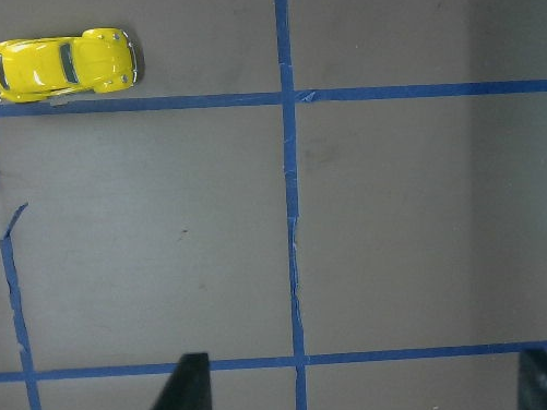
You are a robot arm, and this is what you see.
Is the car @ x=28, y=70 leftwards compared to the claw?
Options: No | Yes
Yes
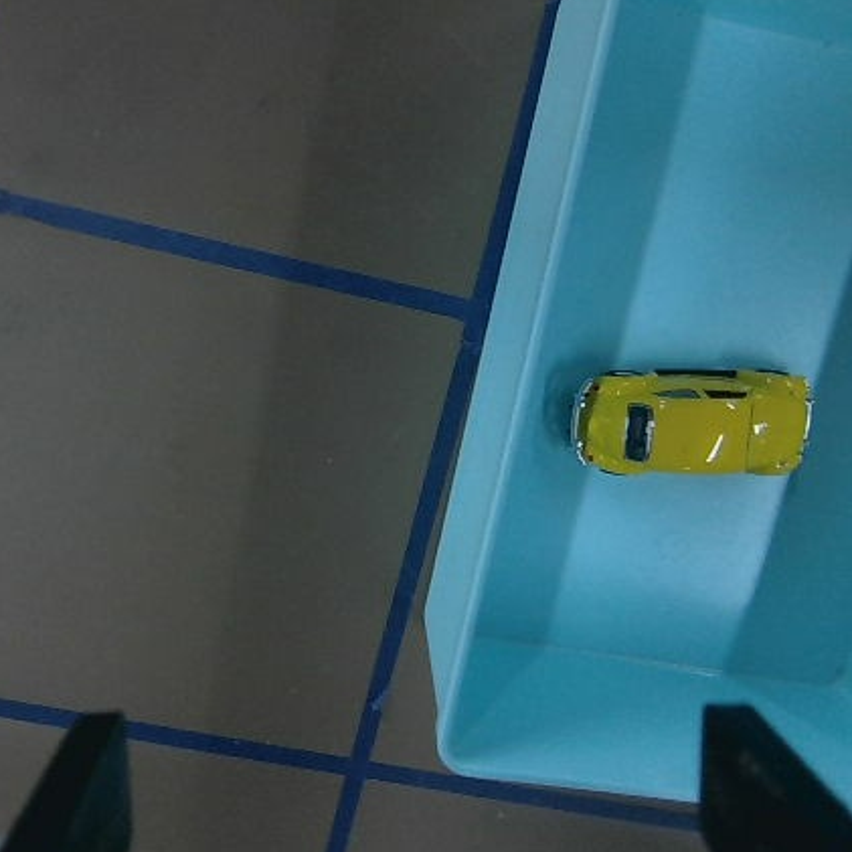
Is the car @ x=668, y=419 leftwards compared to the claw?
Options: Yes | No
No
